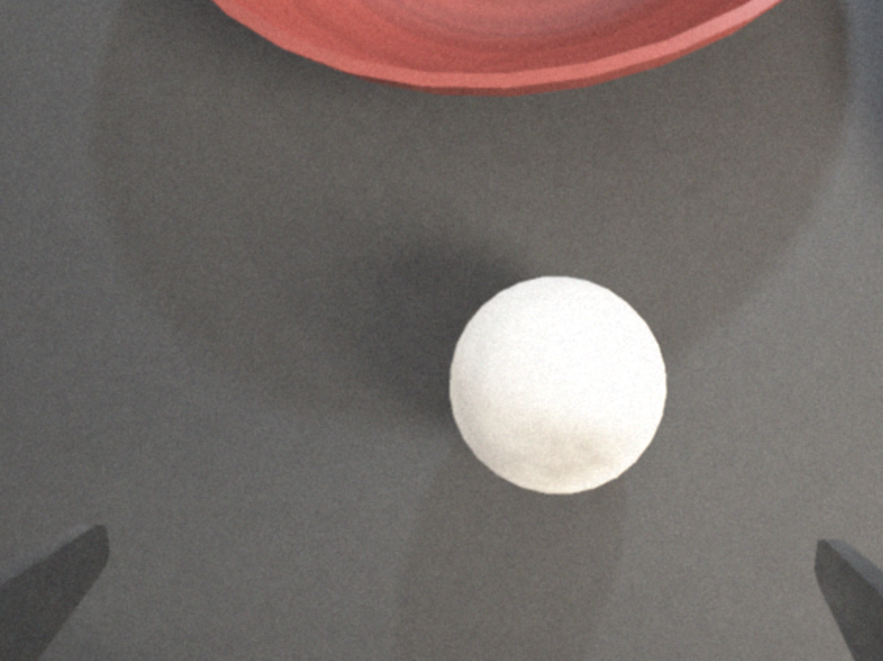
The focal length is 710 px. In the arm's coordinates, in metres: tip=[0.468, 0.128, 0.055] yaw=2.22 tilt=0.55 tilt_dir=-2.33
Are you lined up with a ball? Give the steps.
Ball: pixel (557, 385)
Where the gripper would land: (505, 537)
Gap right in the image ≈ 0.014 m
Gap up in the image ≈ 0.025 m
Image right, in the arm's axes = (cos(yaw), sin(yaw)) = (cos(2.22), sin(2.22)) = (-0.605, 0.797)
Image up, in the arm's axes = (-sin(yaw), cos(yaw)) = (-0.797, -0.605)
Move = gap right × image right + gap up × image up = 0.014 × (-0.605, 0.797) + 0.025 × (-0.797, -0.605) = (-0.028, -0.004) m
Goal = tip + move = (0.468, 0.128) + (-0.028, -0.004) = (0.440, 0.124) m
Distance to move = √((-0.028)² + (-0.004)²) = 0.028 m
Lined up (within 0.02 m)? 0.028 ≥ 0.02, so no
